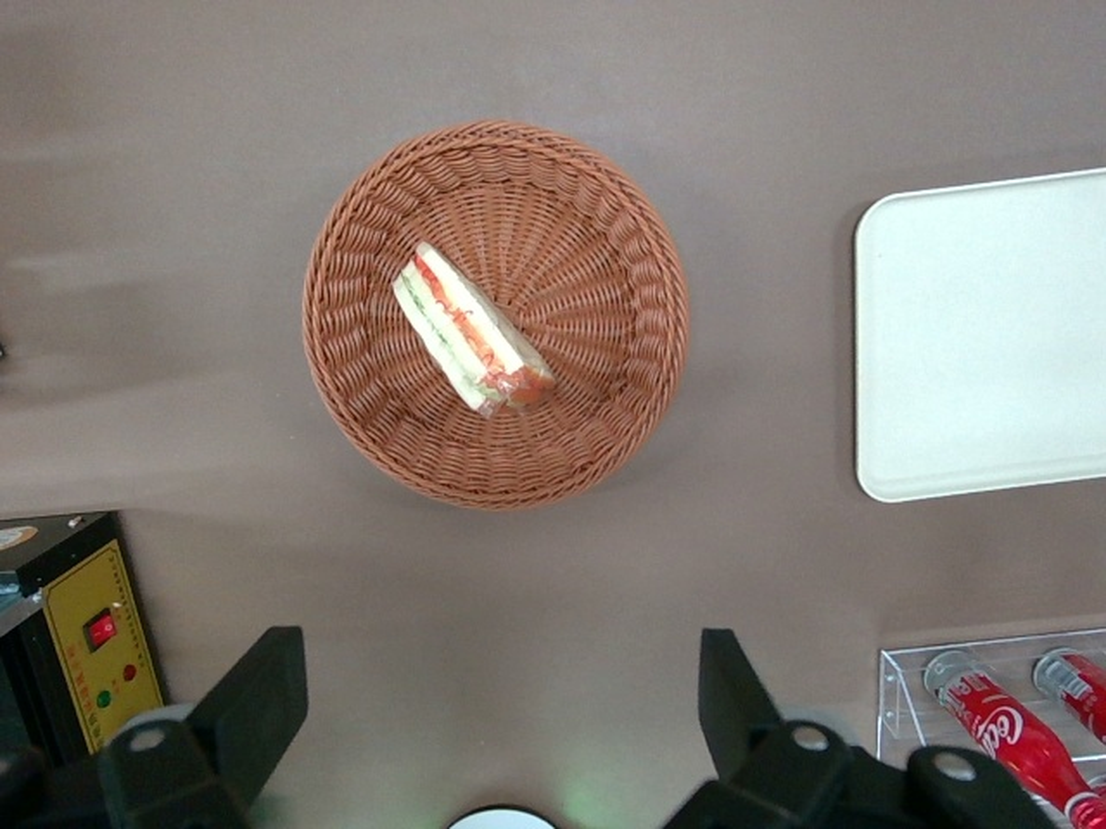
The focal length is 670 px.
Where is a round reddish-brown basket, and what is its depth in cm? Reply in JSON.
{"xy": [595, 423], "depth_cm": 56.0}
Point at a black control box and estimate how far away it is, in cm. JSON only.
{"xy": [76, 631], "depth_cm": 52.9}
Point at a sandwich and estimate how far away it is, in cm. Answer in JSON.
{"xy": [470, 330], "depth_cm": 46.3}
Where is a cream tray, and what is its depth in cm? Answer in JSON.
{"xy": [985, 337], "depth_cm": 57.0}
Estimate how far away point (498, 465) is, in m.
0.565
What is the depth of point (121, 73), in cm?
50.9
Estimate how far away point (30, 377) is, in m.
0.567
